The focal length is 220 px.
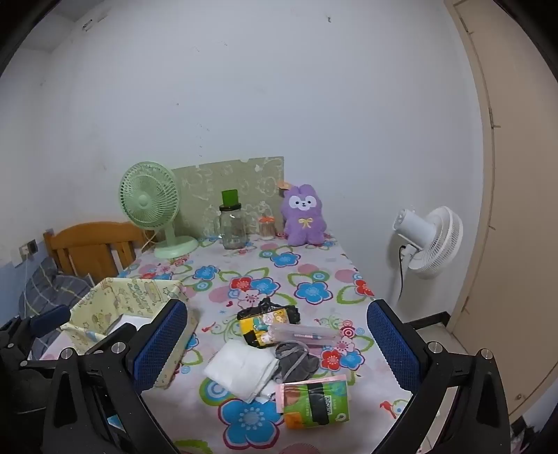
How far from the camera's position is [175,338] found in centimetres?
8.6

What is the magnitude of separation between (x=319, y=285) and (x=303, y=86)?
0.670 m

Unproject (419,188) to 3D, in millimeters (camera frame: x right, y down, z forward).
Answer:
(611, -219, 759)

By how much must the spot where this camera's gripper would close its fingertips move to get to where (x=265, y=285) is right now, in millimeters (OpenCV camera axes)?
(-28, 66, 348)

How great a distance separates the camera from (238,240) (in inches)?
26.80

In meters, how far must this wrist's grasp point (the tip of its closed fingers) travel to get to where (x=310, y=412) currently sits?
0.159

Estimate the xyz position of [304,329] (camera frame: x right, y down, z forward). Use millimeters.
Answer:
(38, 125, 280)

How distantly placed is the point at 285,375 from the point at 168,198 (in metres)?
0.545

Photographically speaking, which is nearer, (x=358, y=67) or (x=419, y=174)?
(x=358, y=67)

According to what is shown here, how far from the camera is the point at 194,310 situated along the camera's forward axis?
1.300 ft

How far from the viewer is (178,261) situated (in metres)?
0.625

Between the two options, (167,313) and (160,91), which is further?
(160,91)

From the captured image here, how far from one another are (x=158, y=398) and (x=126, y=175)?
58.9 centimetres

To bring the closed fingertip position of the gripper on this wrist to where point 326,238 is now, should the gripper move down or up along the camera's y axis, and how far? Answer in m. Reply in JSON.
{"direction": "up", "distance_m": 0.041}

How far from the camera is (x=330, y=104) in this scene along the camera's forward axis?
2.134 feet

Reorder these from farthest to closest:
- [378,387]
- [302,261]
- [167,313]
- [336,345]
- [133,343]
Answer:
[302,261]
[336,345]
[378,387]
[167,313]
[133,343]

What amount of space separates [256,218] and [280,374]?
0.617 metres

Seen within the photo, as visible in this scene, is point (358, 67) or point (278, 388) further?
point (358, 67)

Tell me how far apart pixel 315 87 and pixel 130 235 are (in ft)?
3.103

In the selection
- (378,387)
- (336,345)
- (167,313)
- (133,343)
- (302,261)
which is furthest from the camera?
(302,261)

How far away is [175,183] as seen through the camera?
1.817 ft

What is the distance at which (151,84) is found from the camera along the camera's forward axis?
0.582 m

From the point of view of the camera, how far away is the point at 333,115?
0.666 m

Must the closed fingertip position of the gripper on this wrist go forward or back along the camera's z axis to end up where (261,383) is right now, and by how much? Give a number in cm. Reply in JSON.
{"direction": "forward", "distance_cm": 8.5}

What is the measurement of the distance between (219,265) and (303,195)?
360 millimetres

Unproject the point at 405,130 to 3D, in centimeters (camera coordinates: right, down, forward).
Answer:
(51.7, -43.9, 67.6)

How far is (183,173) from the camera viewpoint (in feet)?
2.393
